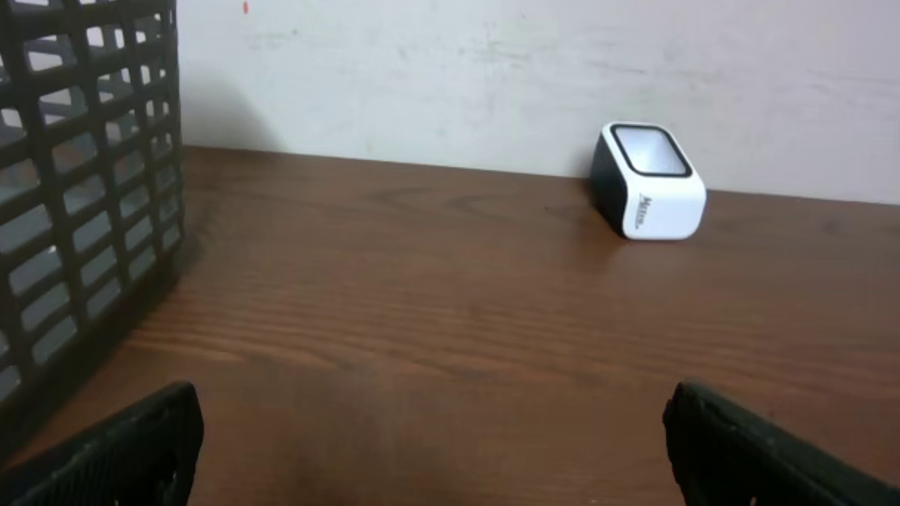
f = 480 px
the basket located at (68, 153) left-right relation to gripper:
left
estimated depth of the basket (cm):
23.7
